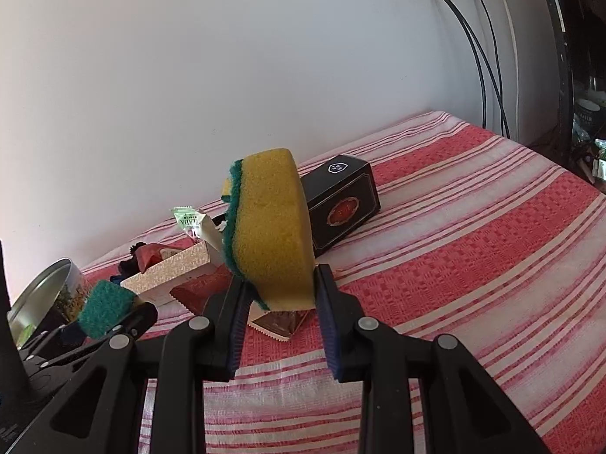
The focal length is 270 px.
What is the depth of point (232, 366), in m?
0.066
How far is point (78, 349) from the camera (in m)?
0.111
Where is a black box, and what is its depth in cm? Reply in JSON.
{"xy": [339, 190], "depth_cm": 22.9}
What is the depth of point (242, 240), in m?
0.100
